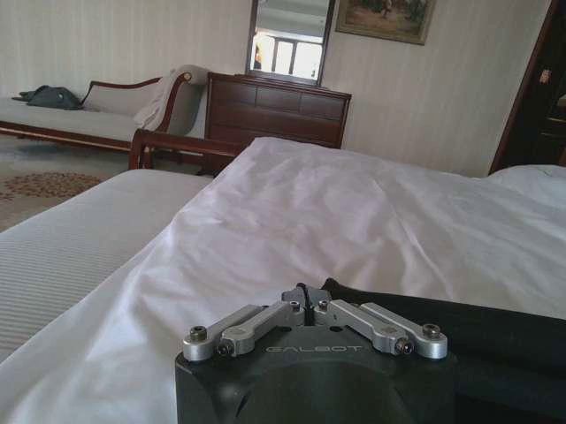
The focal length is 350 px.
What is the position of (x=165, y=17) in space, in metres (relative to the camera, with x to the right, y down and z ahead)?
(-1.046, -1.761, 3.054)

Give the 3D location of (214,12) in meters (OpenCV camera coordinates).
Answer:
(-0.613, -1.787, 3.033)

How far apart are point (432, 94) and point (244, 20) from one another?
1.82 meters

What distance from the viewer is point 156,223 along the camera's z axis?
0.93 m

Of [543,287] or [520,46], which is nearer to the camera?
[543,287]

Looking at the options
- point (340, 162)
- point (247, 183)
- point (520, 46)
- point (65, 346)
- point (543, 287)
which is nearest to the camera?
point (65, 346)

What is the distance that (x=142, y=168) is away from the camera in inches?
58.41

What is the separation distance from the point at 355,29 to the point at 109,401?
11.179ft

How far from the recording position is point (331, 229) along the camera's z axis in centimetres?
60.4

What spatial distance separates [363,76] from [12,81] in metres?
3.25

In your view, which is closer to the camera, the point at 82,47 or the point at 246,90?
the point at 246,90

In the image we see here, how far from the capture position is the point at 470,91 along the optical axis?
319.5 cm

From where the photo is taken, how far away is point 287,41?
306.7cm

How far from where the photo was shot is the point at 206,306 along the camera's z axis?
1.139ft

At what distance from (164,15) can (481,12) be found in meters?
2.75

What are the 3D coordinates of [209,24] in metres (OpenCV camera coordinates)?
(-0.666, -1.703, 3.065)

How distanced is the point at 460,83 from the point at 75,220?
3370 mm

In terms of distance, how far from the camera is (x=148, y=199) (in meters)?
1.10

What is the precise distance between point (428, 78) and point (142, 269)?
3.40 metres

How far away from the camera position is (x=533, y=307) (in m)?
0.46

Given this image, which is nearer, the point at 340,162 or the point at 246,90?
the point at 340,162

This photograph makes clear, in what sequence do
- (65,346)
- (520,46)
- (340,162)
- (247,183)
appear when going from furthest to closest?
1. (520,46)
2. (340,162)
3. (247,183)
4. (65,346)

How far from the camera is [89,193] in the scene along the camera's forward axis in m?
1.09
